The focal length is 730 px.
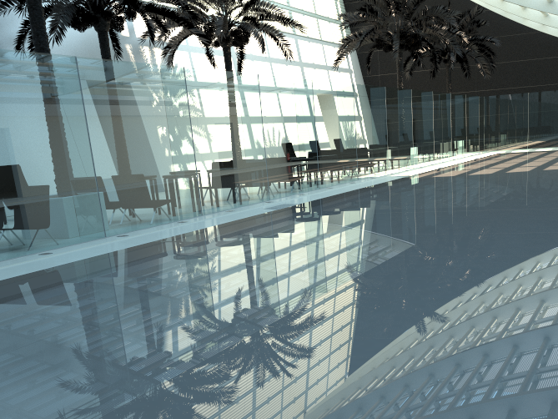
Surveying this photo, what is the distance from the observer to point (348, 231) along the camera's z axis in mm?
10807

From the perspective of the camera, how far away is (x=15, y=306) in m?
7.12

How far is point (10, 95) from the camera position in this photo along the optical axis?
34.8ft

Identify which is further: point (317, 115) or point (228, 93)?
point (317, 115)

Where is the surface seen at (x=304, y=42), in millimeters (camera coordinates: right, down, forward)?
(1227, -7457, 36188)

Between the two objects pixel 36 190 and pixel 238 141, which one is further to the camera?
pixel 238 141

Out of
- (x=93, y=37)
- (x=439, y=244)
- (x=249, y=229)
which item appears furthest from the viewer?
(x=93, y=37)

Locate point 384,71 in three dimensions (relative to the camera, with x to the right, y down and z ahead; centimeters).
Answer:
(571, -723, 4162)

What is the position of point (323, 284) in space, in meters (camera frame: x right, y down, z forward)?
(0.42, 0.70, 6.99)

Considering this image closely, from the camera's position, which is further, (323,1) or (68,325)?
(323,1)

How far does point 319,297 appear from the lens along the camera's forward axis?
639 cm

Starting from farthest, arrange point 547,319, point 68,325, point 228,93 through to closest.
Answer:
point 228,93, point 68,325, point 547,319

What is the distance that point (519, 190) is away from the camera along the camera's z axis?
604 inches

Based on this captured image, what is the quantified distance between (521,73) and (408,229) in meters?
30.5

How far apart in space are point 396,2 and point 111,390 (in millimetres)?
26203

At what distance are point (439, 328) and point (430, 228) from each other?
557cm

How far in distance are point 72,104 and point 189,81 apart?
10.6ft

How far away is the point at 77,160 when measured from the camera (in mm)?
11626

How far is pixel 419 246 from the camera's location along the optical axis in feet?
29.0

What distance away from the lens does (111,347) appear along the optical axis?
17.3ft

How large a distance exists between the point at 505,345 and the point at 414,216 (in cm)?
770

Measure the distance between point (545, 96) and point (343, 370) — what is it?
3539 centimetres

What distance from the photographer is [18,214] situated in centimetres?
1049
